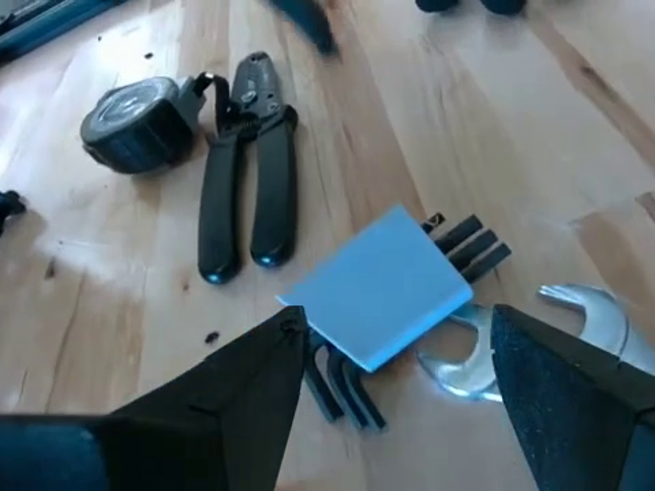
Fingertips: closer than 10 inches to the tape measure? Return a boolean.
True

